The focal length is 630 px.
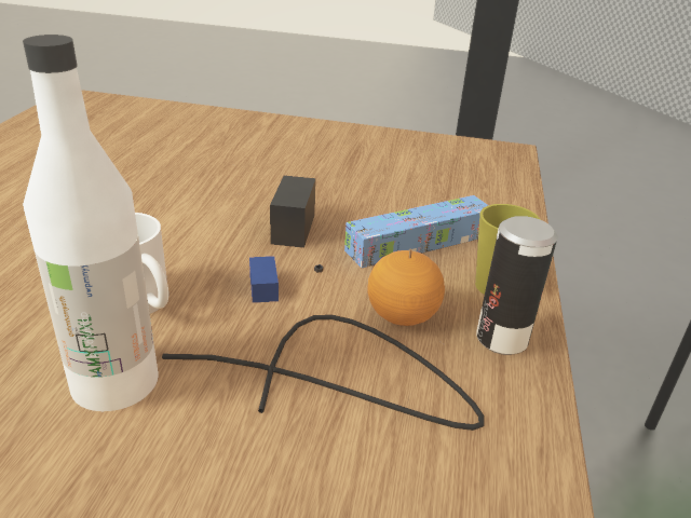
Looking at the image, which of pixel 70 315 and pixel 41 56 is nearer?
pixel 41 56

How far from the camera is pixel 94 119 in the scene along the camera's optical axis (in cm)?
110.2

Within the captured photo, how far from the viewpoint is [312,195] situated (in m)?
0.808

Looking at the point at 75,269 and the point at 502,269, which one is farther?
the point at 502,269

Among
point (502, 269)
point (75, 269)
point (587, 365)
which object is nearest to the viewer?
point (75, 269)

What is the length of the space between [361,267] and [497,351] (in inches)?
7.78

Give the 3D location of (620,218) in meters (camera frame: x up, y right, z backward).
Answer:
(0.169, 1.148, -2.628)

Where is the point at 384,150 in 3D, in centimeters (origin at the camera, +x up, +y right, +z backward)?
(18.2, 6.6, -105.4)

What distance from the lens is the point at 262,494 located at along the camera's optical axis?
47.9 centimetres

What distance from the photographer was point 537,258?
1.851 feet

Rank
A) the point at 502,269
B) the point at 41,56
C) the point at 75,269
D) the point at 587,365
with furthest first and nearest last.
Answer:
the point at 587,365
the point at 502,269
the point at 75,269
the point at 41,56

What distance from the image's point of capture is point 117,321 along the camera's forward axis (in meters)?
0.498

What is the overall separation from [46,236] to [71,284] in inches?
1.61

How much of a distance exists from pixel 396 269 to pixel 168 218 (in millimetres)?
351

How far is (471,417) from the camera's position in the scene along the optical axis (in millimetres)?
558

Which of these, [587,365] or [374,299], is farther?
[587,365]

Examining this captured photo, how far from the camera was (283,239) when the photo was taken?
0.777 meters

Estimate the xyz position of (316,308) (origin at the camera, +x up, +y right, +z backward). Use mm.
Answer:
(-53, -31, -679)

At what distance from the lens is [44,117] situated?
1.388 feet

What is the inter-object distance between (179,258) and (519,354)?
401mm

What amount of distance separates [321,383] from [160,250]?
0.216 m

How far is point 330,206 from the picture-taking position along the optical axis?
2.874 feet

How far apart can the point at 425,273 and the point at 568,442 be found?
200 millimetres
